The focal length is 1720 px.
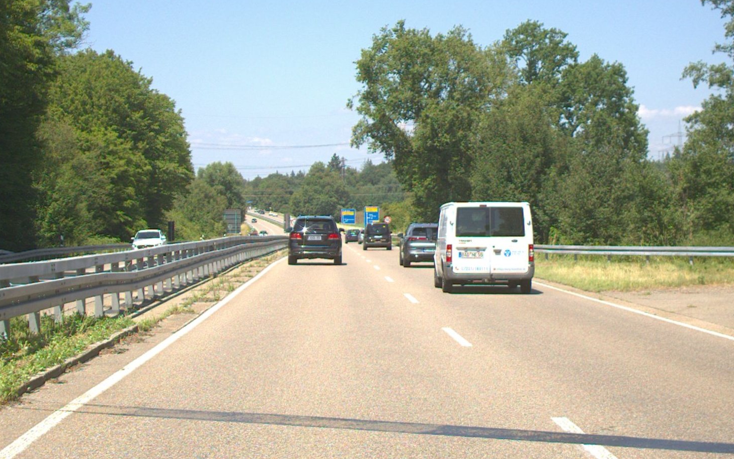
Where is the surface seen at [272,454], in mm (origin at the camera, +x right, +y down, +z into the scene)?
(-596, 1411, 10872)

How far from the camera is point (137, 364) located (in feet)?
59.1

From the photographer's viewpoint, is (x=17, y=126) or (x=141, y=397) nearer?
(x=141, y=397)

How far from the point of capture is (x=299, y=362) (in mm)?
18394

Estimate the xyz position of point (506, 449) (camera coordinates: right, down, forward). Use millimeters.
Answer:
(906, 1419, 11230)

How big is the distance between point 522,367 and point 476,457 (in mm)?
7173

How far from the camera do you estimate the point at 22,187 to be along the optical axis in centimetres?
7951

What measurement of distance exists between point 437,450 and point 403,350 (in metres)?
9.34

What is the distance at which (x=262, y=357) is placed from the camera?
1921 cm

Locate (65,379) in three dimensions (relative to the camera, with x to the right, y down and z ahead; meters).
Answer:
(-2.74, 1.35, 15.63)

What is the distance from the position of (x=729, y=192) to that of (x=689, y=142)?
274cm

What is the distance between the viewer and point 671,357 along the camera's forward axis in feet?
64.5

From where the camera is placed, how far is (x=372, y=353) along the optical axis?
1998 centimetres

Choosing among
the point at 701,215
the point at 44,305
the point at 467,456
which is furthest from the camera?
the point at 701,215

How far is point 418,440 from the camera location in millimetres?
11734

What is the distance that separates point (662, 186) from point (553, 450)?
6386cm

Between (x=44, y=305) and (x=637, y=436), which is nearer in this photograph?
(x=637, y=436)

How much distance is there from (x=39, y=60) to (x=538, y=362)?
2278 inches

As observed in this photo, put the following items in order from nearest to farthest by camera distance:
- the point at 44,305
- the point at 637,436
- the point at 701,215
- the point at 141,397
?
the point at 637,436, the point at 141,397, the point at 44,305, the point at 701,215

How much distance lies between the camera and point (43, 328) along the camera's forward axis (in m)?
21.5

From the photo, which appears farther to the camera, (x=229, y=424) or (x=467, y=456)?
(x=229, y=424)

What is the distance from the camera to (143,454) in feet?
35.9

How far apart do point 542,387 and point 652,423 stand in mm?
2907
